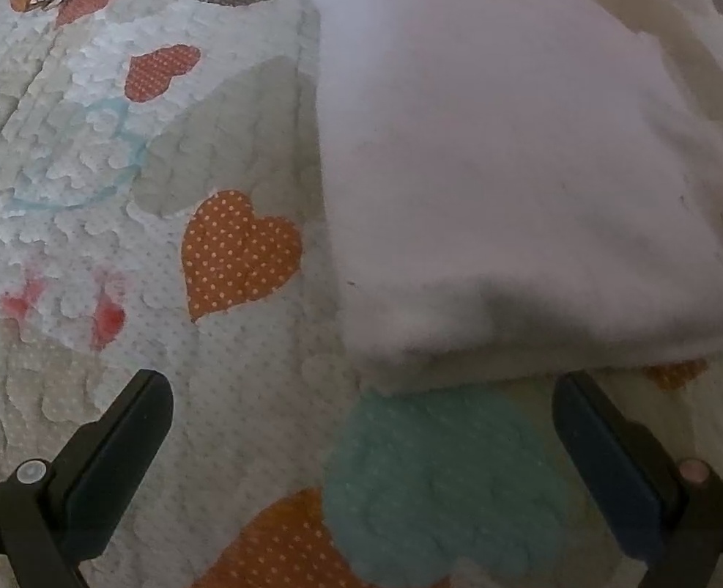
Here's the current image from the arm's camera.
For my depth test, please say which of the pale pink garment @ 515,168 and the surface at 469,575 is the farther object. The pale pink garment @ 515,168 is further.
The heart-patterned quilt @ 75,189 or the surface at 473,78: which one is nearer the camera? The surface at 473,78 is nearer the lens.
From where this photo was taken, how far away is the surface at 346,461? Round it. Roughly 15 centimeters.
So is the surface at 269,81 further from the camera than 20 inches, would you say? no
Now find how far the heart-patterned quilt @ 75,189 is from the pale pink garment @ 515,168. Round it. Straight line: 22 centimeters.
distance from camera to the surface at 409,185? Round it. Maybe 14 centimeters.
